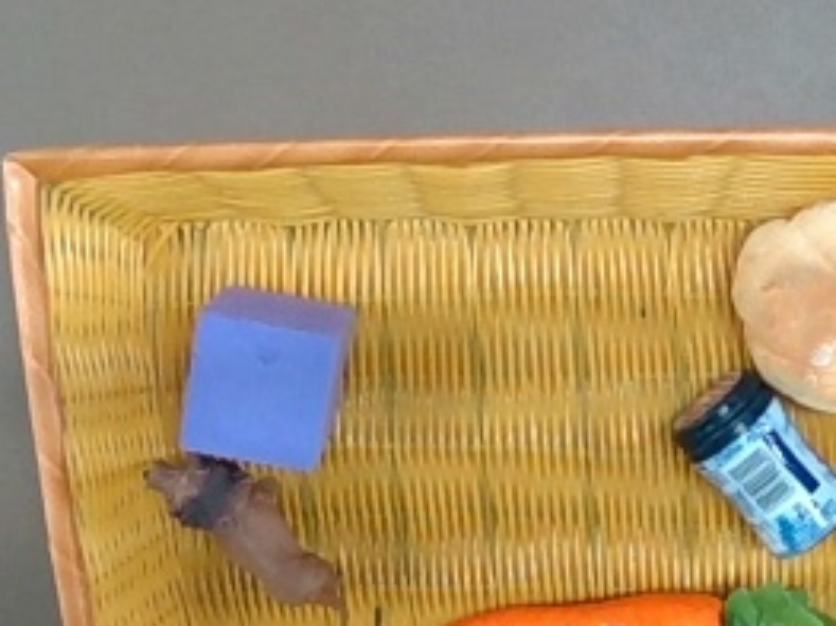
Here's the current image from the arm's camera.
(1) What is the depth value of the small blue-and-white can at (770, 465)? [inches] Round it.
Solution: 21 in
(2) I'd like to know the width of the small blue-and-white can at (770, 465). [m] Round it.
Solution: 0.04 m
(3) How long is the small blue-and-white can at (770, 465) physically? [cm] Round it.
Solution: 8 cm
